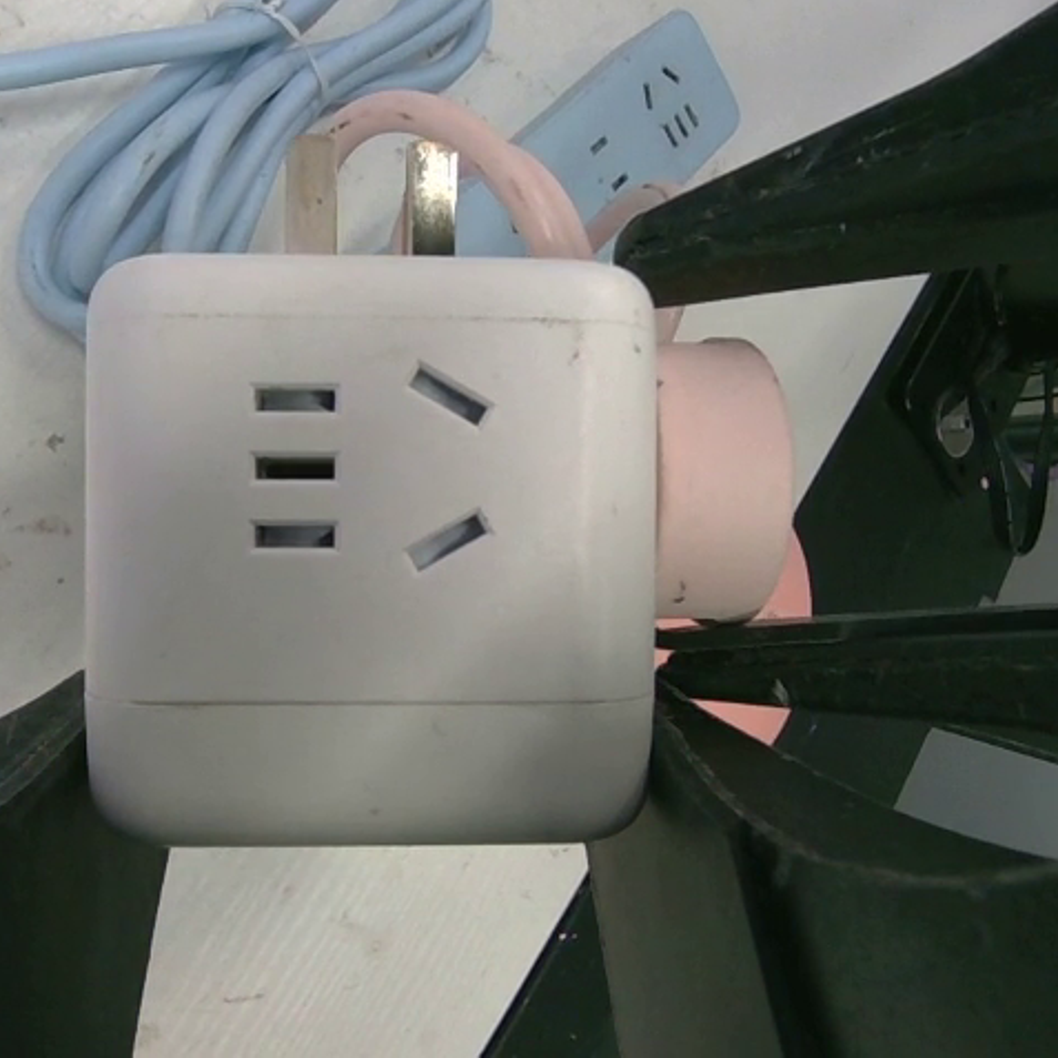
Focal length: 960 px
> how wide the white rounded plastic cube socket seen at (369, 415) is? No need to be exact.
My estimate is 5 cm.
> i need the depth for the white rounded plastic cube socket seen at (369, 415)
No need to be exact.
The camera is 9 cm from the white rounded plastic cube socket seen at (369, 415).
